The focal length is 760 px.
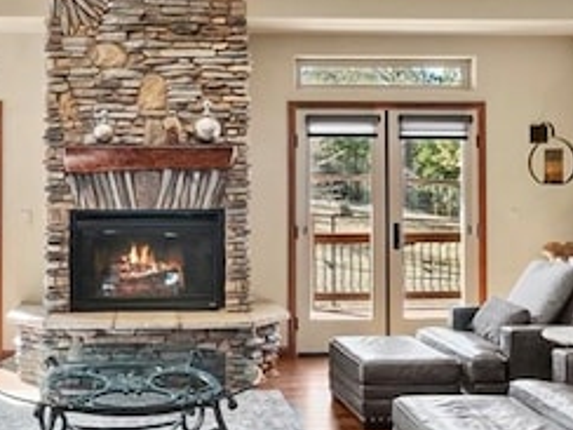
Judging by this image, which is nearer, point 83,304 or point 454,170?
point 83,304

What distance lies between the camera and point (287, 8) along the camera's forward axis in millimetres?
5874

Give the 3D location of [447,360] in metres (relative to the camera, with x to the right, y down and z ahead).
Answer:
(0.87, 0.82, 4.43)

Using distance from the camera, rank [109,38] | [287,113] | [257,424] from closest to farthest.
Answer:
1. [257,424]
2. [109,38]
3. [287,113]

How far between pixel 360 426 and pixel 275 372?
4.79 ft

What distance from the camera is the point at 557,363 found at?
148 inches

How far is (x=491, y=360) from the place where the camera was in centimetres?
442

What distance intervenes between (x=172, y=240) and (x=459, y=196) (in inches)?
104

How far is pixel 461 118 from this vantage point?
22.4 ft

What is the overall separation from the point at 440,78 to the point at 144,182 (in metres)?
2.84

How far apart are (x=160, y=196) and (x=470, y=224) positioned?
281 cm

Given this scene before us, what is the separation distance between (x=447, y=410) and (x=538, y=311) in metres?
1.71

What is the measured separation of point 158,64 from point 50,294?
1898mm

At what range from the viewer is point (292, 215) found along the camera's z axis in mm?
6499

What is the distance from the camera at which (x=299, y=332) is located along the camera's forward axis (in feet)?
21.4

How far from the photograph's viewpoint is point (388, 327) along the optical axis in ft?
22.0

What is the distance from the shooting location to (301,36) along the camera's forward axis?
255 inches

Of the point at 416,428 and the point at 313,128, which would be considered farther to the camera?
the point at 313,128

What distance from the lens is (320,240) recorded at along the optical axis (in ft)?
21.8

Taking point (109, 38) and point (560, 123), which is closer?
point (109, 38)

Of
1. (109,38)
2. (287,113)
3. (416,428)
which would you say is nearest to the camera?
(416,428)

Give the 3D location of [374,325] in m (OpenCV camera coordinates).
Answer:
(0.72, 0.95, 6.70)

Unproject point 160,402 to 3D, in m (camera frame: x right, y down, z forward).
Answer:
(-0.53, 0.79, 3.12)
